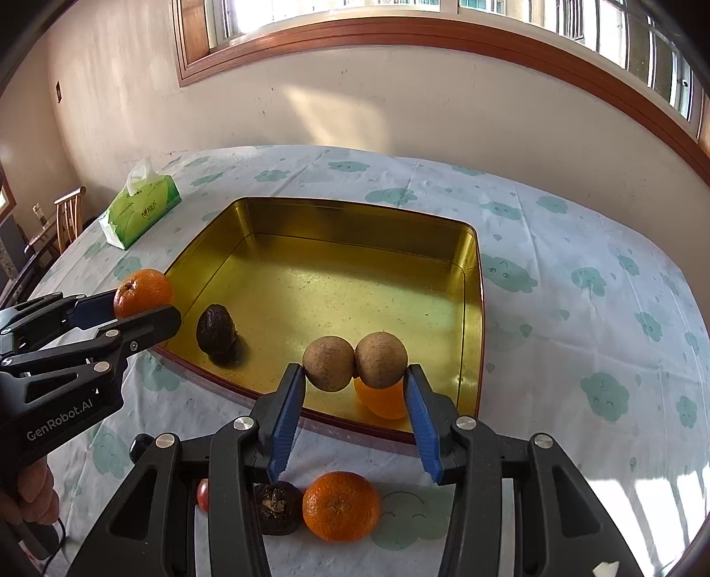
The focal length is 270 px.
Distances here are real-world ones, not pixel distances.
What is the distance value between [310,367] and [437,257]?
0.177 m

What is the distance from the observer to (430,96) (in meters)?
0.410

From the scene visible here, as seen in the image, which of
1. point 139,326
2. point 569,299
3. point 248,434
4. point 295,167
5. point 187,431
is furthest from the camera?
point 295,167

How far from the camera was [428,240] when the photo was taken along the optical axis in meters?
0.234

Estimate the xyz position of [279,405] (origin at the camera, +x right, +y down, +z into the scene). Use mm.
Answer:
(-25, 35, 85)

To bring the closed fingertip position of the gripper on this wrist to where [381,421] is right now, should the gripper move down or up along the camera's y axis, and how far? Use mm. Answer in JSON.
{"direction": "down", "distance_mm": 40}

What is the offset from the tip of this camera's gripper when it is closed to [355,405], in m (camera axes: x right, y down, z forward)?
(0.000, 0.031, 0.039)

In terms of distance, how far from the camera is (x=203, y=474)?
61 mm

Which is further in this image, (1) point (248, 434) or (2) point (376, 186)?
(2) point (376, 186)

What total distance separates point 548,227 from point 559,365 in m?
0.219

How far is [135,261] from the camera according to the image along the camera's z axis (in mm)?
284

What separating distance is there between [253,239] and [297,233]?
54mm

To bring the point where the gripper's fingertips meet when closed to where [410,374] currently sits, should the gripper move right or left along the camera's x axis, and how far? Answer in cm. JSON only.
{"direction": "right", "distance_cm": 2.3}

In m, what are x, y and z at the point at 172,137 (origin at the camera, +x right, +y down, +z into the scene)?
(-0.671, -0.608, 0.714)

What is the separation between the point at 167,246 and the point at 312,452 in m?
0.312

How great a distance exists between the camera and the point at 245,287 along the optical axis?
9.39 inches

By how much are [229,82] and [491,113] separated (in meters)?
0.657

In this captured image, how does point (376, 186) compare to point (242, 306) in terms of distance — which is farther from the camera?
point (376, 186)

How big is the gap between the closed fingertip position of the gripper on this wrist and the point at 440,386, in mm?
76

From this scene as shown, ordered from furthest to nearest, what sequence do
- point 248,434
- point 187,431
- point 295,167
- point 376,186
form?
point 295,167, point 376,186, point 187,431, point 248,434

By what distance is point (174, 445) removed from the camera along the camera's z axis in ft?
0.198

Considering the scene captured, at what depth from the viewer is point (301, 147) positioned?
47.0cm

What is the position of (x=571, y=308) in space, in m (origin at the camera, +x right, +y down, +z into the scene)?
(0.215, 0.007, 0.205)

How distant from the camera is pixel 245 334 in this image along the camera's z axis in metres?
0.205

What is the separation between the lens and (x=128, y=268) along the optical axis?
0.276 m

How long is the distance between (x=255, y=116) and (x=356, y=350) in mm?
736

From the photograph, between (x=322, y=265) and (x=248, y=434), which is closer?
(x=248, y=434)
